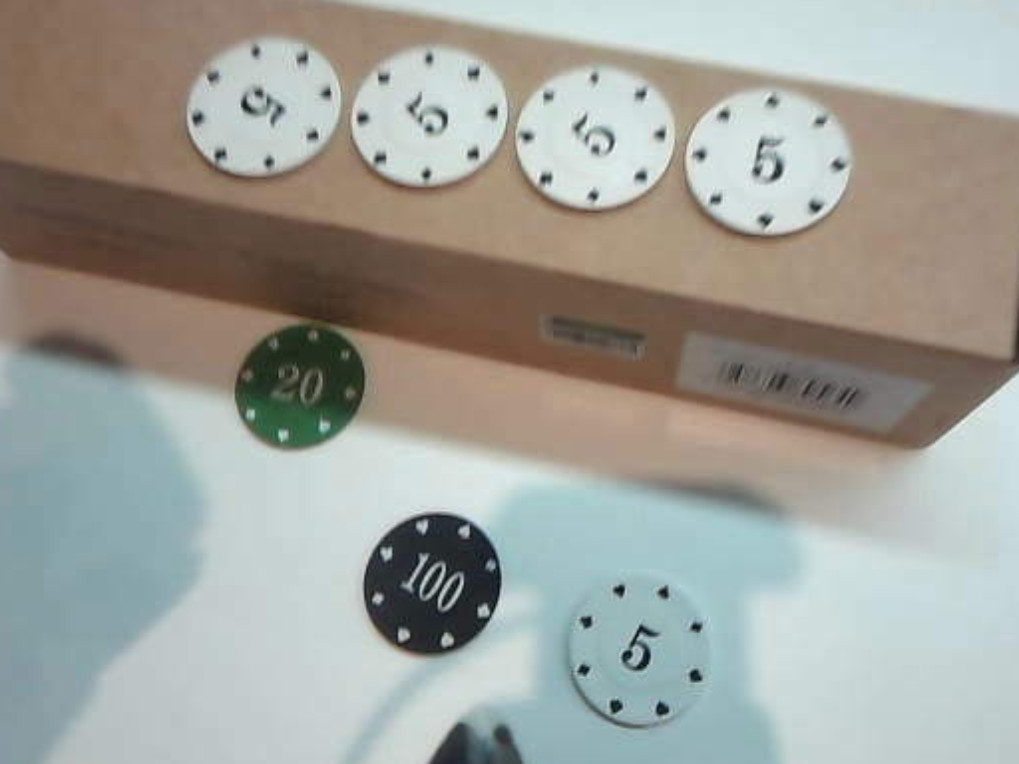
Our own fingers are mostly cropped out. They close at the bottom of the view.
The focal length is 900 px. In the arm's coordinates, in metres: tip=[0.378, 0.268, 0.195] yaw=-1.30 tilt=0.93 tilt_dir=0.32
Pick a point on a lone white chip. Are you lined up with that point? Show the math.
Lone white chip: at (641, 649)
Where the gripper would land if lowered vertically: (571, 732)
Error right in the picture ≈ 0.019 m
Error up in the picture ≈ 0.022 m
Picture right, in the arm's axes = (cos(yaw), sin(yaw)) = (cos(-1.30), sin(-1.30)) = (0.267, -0.964)
Picture up, in the arm's axes = (-sin(yaw), cos(yaw)) = (0.964, 0.267)
Move = error right · picture right + error up · picture up = 0.019 · (0.267, -0.964) + 0.022 · (0.964, 0.267) = (0.026, -0.012) m
New position = tip + move = (0.378, 0.268) + (0.026, -0.012) = (0.404, 0.256) m
Length of the move = √(0.026² + (-0.012)²) = 0.029 m
Lined up (within 0.02 m)? 0.029 ≥ 0.02, so no
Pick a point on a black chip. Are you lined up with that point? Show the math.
Black chip: at (432, 579)
Where the gripper would land if lowered vertically: (571, 732)
Error right in the picture ≈ -0.039 m
Error up in the picture ≈ 0.039 m
Picture right, in the arm's axes = (cos(yaw), sin(yaw)) = (cos(-1.30), sin(-1.30)) = (0.267, -0.964)
Picture up, in the arm's axes = (-sin(yaw), cos(yaw)) = (0.964, 0.267)
Move = error right · picture right + error up · picture up = -0.039 · (0.267, -0.964) + 0.039 · (0.964, 0.267) = (0.027, 0.048) m
New position = tip + move = (0.378, 0.268) + (0.027, 0.048) = (0.405, 0.316) m
Length of the move = √(0.027² + 0.048²) = 0.055 m
Lined up (within 0.02 m)? 0.055 ≥ 0.02, so no
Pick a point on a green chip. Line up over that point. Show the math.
Green chip: at (299, 384)
Where the gripper would land if lowered vertically: (571, 732)
Error right in the picture ≈ -0.083 m
Error up in the picture ≈ 0.096 m
Picture right, in the arm's axes = (cos(yaw), sin(yaw)) = (cos(-1.30), sin(-1.30)) = (0.267, -0.964)
Picture up, in the arm's axes = (-sin(yaw), cos(yaw)) = (0.964, 0.267)
Move = error right · picture right + error up · picture up = -0.083 · (0.267, -0.964) + 0.096 · (0.964, 0.267) = (0.070, 0.106) m
New position = tip + move = (0.378, 0.268) + (0.070, 0.106) = (0.448, 0.374) m
Length of the move = √(0.070² + 0.106²) = 0.127 m
Already lined up (within 0.02 m)? 0.127 ≥ 0.02, so no
